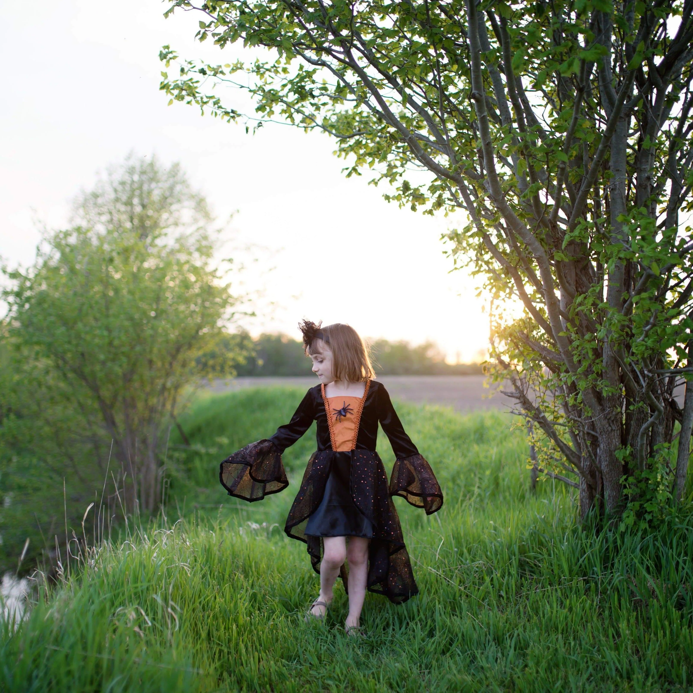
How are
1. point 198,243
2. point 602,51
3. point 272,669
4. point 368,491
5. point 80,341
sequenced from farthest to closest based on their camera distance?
point 198,243 > point 80,341 > point 368,491 > point 272,669 > point 602,51

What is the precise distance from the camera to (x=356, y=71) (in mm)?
2674

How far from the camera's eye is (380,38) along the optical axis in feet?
9.40

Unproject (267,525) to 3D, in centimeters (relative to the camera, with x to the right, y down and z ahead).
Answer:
(-81, 183, 554)

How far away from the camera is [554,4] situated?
2291mm

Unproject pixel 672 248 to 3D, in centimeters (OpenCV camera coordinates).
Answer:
(141, -42, 234)

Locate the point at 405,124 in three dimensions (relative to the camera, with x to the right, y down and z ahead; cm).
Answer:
(36, -138, 336)

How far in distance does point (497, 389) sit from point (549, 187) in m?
1.26

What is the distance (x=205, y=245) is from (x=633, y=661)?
312 inches

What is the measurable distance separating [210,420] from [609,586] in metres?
11.0

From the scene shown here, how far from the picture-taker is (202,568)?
3.09 meters

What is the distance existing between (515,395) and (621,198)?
121 centimetres

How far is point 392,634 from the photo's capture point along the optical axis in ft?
9.04

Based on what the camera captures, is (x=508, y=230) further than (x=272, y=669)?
Yes

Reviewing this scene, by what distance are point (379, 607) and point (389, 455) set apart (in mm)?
4329

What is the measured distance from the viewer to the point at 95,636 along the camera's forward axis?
2014 mm

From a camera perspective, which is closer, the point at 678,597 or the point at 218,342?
the point at 678,597

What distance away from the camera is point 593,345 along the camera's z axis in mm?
2631

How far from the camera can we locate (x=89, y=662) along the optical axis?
1.91 meters

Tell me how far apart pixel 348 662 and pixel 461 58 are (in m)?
3.05

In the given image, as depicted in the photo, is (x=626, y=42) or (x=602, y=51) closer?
(x=602, y=51)

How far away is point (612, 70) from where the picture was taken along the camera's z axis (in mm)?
3023

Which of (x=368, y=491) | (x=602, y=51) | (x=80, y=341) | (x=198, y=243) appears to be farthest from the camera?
(x=198, y=243)
